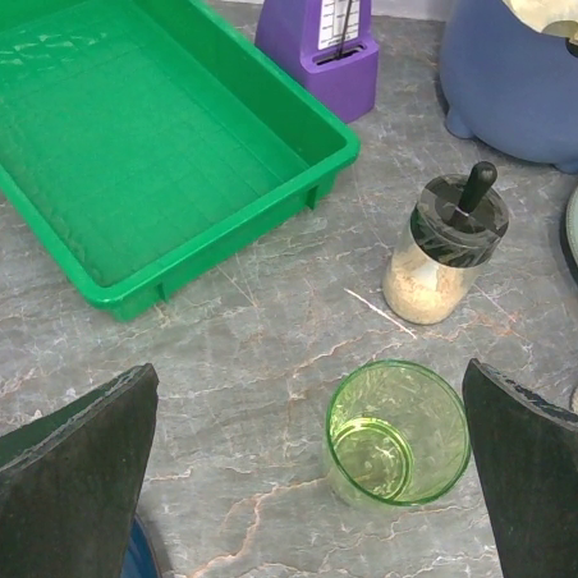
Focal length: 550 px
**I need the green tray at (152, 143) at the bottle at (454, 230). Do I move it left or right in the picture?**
Right.

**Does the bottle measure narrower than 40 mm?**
Nope.

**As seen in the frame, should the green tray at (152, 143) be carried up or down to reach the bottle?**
Down.

